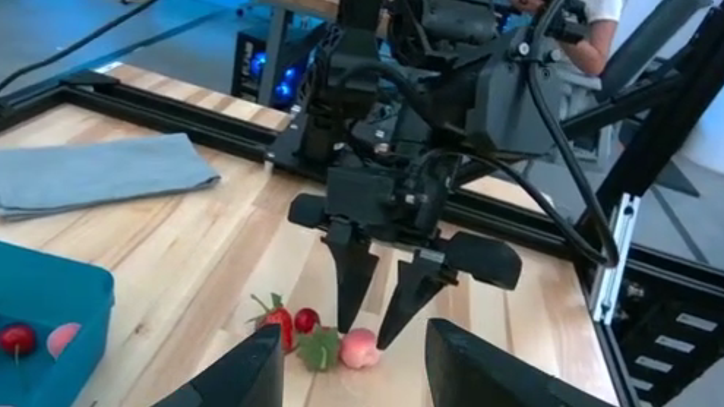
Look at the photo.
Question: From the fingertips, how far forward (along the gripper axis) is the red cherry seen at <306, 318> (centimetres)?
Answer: roughly 26.9cm

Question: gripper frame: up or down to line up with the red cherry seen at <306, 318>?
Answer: down

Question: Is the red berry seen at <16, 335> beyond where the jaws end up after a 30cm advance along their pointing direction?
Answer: nope

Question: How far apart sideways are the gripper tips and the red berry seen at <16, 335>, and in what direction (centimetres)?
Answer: left: 21.8cm

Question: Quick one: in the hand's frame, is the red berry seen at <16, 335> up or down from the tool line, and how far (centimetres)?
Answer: down: 10.9cm

